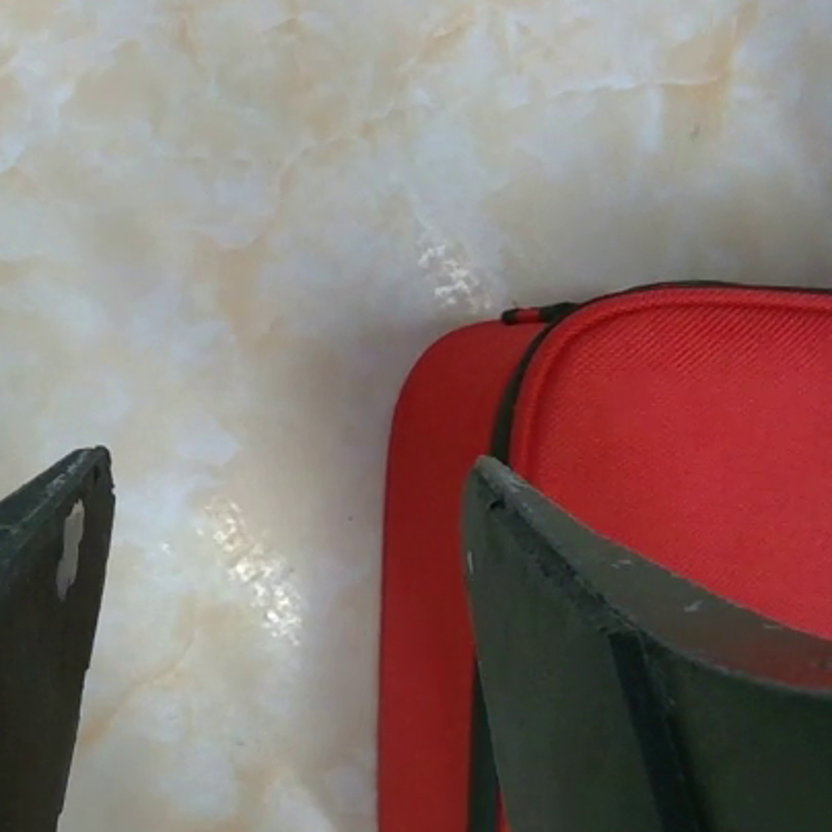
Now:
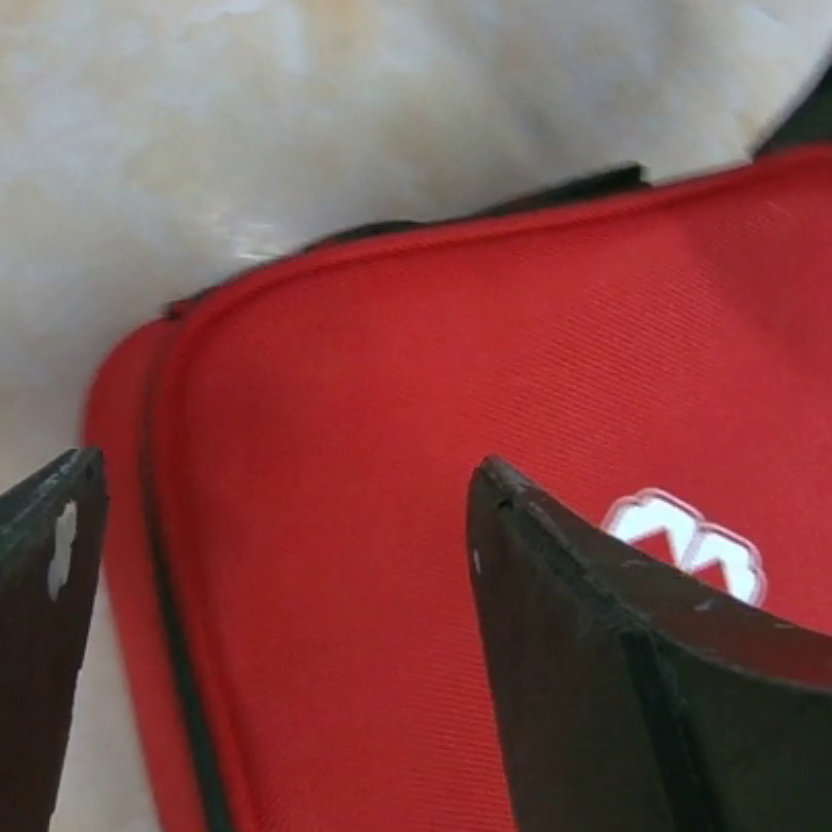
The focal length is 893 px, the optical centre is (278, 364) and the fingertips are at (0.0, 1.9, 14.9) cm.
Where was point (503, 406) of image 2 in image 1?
[806, 476]
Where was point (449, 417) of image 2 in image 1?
[756, 474]
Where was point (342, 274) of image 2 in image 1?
[691, 315]
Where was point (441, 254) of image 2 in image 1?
[783, 317]
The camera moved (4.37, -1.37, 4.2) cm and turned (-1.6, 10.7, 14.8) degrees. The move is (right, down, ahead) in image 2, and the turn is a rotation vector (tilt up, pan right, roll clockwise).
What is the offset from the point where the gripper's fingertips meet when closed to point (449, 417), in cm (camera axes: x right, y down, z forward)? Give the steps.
Same point in image 1: (756, 474)
Lens distortion: small
With the camera's turn undone = (756, 474) rotated by (1.6, -10.7, -14.8) degrees = (568, 346)
Disparity in x = 568 - 449 = 119 px
Pixels from centre = 568 - 278 = 290 px
Depth = (focal length × move right - pixels from centre × move ahead) / disparity = (893 × 4.37 - 290 × 4.2) / 119 = (3902.41 - 1218) / 119 = 2684.41 / 119 = 22.6 cm
Right of the camera = (x - centre x) × depth / focal length = (449 - 278) × 22.6 / 893 = 4.3 cm
Down from the camera = (y - centre y) × depth / focal length = (417 - 364) × 22.6 / 893 = 1.3 cm
From the fingertips = (right, down, depth) - fingertips = (4.3, 1.3, 22.6) - (0.0, 1.9, 14.9) = (4.3, -0.6, 7.7) cm
If I closed now, would that point be between the fingertips? no
